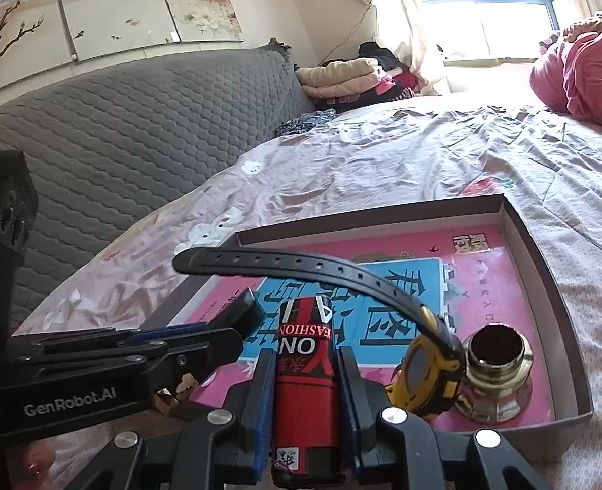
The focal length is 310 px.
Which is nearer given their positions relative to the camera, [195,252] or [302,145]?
[195,252]

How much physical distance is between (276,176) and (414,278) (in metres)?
0.480

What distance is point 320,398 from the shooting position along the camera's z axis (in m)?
0.094

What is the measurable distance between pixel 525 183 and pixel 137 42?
1511 mm

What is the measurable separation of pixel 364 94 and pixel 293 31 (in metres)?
1.191

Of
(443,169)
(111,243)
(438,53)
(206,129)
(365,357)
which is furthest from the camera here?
(438,53)

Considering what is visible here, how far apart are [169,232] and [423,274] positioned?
0.481 m

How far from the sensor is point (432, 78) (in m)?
2.066

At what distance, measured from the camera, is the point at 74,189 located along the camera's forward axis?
665mm

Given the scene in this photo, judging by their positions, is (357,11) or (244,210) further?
(357,11)

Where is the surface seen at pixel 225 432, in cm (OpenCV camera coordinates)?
(-2.0, 4.9, 7.0)

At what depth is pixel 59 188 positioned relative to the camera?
627 mm

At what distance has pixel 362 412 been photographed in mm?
77

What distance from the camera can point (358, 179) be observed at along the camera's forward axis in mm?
498

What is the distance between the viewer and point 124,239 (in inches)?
27.56

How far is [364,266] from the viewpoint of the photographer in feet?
0.874

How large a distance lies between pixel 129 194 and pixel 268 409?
2.958ft

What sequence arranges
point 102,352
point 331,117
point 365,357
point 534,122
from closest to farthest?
point 102,352 → point 365,357 → point 534,122 → point 331,117

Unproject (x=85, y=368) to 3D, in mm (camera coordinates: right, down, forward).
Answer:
(-74, 39, 81)

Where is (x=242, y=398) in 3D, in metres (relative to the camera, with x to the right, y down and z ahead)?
(-0.019, 0.047, 0.087)

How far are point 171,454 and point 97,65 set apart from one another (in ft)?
4.584

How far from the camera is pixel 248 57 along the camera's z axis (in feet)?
4.697
